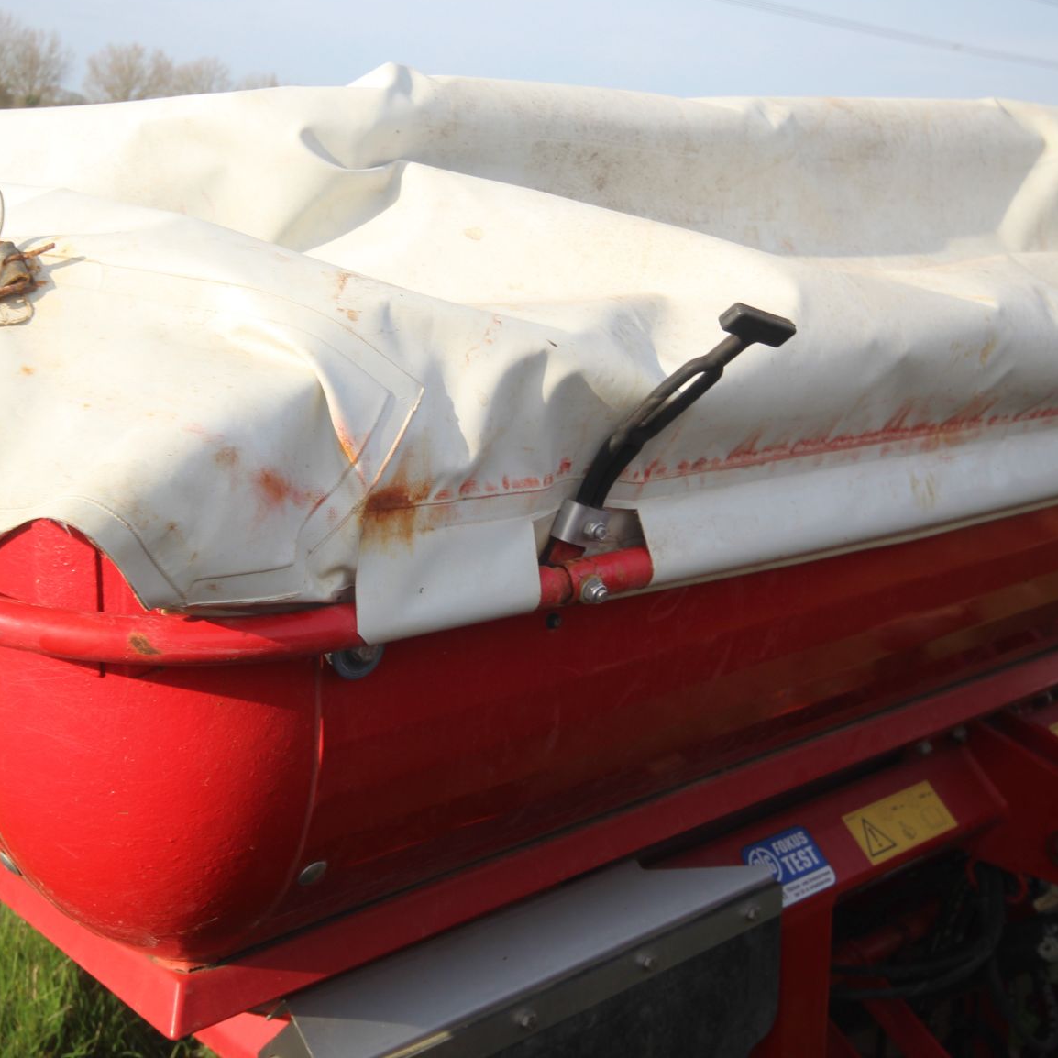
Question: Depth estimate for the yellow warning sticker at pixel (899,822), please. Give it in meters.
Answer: 1.755

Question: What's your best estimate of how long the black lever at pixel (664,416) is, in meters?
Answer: 0.205

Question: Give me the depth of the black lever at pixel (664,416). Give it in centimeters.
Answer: 116.0

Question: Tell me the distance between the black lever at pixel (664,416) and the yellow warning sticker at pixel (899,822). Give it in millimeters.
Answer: 788

